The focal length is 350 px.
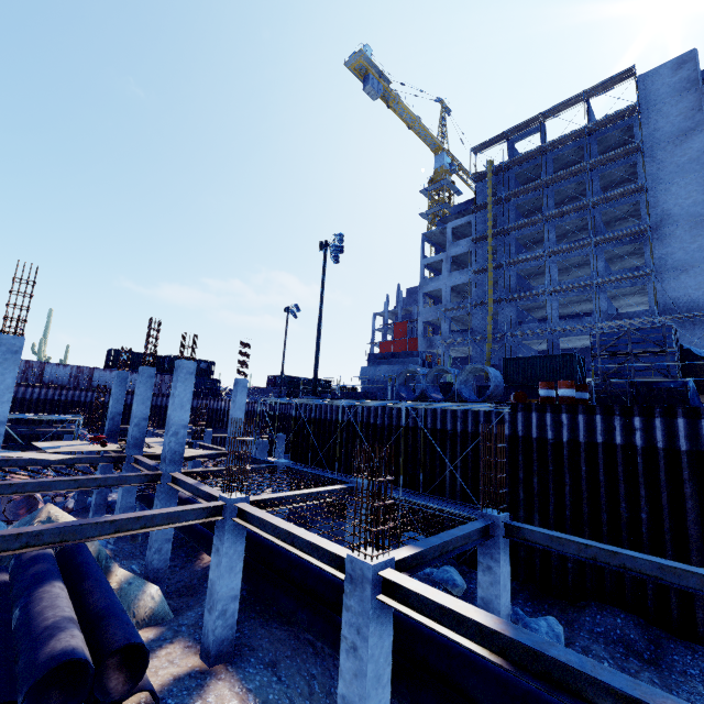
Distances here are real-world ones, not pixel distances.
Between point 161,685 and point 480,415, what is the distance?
12.6 metres

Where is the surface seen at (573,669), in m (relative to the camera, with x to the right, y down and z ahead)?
(2.39, 3.42, 3.80)

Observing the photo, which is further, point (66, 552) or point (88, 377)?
point (88, 377)

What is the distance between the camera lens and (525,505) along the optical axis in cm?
1284

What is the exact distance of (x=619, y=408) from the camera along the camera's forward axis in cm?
1135

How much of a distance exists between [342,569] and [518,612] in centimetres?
808

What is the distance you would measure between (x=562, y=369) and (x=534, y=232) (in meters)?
17.1

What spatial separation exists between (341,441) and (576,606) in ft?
39.9

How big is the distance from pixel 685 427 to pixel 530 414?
13.9 feet

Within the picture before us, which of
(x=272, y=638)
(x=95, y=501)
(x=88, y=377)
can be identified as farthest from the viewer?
(x=88, y=377)

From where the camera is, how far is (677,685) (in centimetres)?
834

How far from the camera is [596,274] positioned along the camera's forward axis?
33.2 meters

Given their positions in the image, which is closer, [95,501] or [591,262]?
[95,501]

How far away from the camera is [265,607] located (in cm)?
1134

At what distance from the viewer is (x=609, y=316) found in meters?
32.0

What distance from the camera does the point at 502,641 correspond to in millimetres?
4453

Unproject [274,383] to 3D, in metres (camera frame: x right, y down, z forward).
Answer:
(-14.25, 5.76, 64.69)

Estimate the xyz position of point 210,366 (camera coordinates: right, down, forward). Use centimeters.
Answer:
(-1975, 208, 4919)

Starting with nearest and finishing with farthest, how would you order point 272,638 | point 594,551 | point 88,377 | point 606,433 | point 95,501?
point 594,551, point 272,638, point 606,433, point 95,501, point 88,377

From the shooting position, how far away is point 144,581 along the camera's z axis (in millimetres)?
11820

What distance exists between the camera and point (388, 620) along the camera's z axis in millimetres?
5883

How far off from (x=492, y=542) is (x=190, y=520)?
772 cm

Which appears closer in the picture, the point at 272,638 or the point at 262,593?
the point at 272,638
